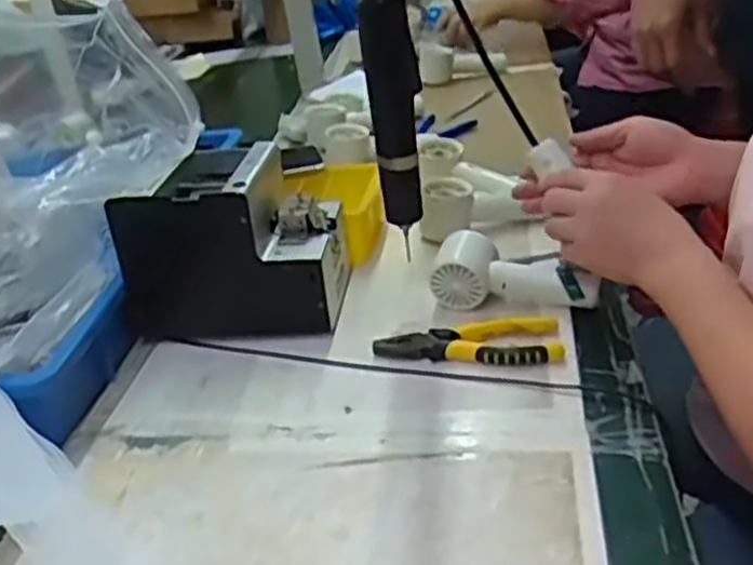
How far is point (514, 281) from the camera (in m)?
0.70
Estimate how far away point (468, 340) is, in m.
0.67
